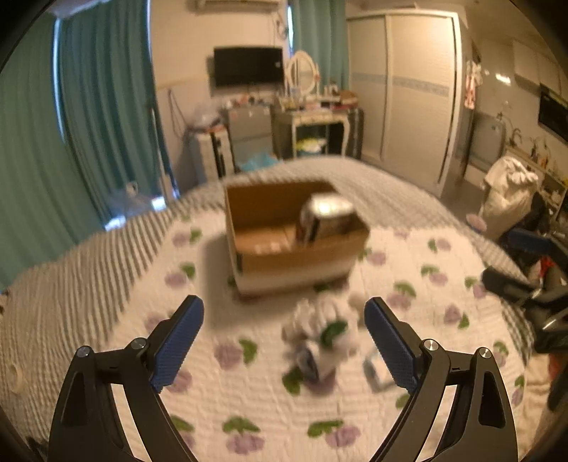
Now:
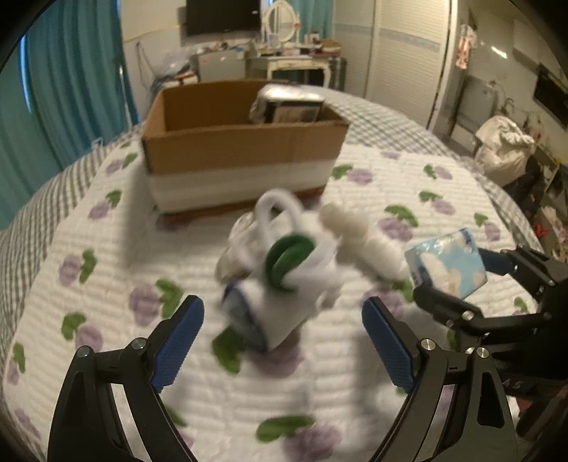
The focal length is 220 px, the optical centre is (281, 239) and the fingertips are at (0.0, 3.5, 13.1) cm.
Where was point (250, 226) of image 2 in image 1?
[309, 310]
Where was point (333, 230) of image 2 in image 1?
[357, 308]
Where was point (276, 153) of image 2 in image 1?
[323, 259]
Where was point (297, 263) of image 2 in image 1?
[337, 332]
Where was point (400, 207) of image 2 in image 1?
[404, 282]
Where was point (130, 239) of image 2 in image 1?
[211, 307]
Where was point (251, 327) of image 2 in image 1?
[309, 367]
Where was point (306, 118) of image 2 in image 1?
[341, 224]
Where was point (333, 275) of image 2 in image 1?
[356, 337]
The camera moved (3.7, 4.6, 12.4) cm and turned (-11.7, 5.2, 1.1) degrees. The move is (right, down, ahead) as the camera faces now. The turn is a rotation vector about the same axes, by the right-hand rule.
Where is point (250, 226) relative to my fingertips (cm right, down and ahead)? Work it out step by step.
Match in image 1: (309, 310)
Lens distortion: too large to triangulate
Estimated depth: about 18.5 cm
Right of the camera = (x - centre x) * depth / focal length = (250 - 281) * 18.5 / 220 = -2.6 cm
Down from the camera = (y - centre y) * depth / focal length = (226 - 239) * 18.5 / 220 = -1.1 cm
Offset = (right, down, depth) - fingertips = (-2.6, -1.1, 18.5) - (0.0, 3.5, 13.1) = (-2.6, -4.6, 5.4) cm
Is that point where the fingertips would close? no
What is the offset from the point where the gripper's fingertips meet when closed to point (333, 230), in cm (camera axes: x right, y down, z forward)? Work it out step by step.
Match in image 1: (357, 308)
Lens distortion: too large to triangulate
Estimated depth: about 20.2 cm
Right of the camera = (x - centre x) * depth / focal length = (333 - 281) * 20.2 / 220 = 4.8 cm
Down from the camera = (y - centre y) * depth / focal length = (230 - 239) * 20.2 / 220 = -0.8 cm
Offset = (right, down, depth) - fingertips = (4.8, -0.8, 20.2) - (0.0, 3.5, 13.1) = (4.8, -4.3, 7.1) cm
Is that point where the fingertips would close? no
